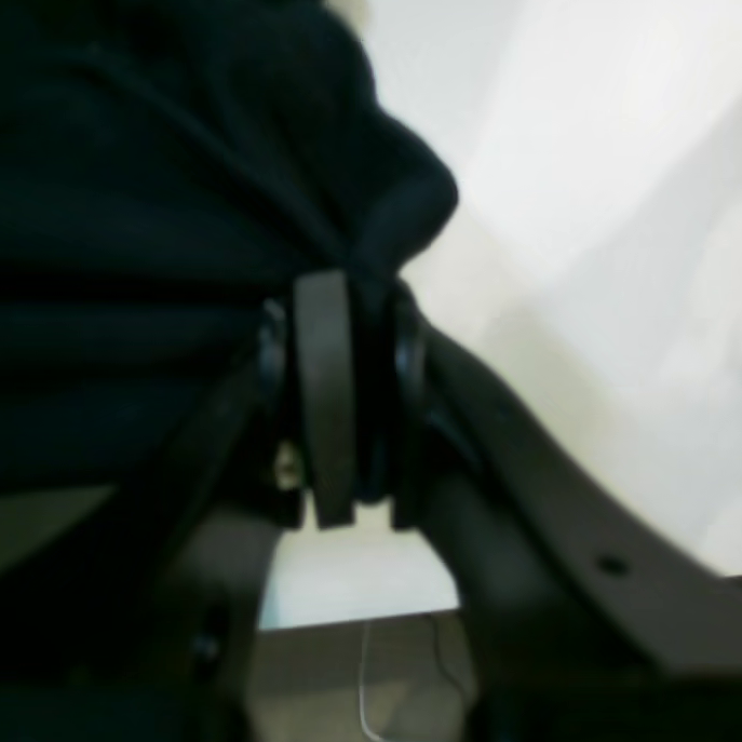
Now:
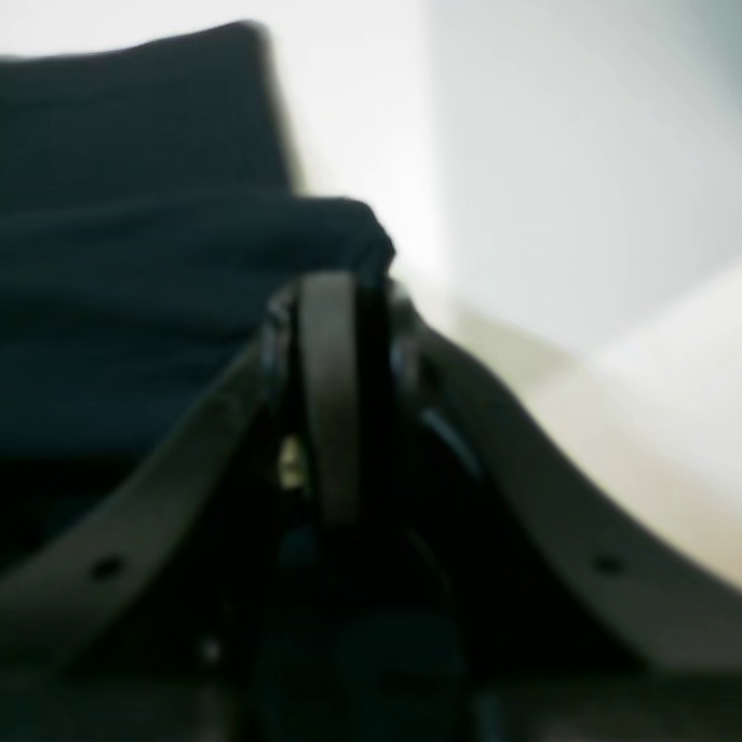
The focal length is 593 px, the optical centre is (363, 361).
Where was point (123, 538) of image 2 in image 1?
on the gripper
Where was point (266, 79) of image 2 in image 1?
out of view
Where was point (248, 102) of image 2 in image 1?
out of view
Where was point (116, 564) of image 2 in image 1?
on the gripper
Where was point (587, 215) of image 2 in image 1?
out of view
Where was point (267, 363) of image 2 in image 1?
on the gripper
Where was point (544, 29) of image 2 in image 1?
out of view
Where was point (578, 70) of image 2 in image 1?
out of view
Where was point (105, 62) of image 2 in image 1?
out of view
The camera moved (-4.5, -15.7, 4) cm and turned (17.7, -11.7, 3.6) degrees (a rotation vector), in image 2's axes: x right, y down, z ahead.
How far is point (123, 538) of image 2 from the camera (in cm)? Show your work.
Same point in image 1: it moves with the camera, so can't triangulate
Depth by eye ≈ 6.1 cm
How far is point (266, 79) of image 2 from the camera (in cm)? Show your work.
Same point in image 1: out of view, so can't triangulate
Depth by eye ≈ 20.3 cm
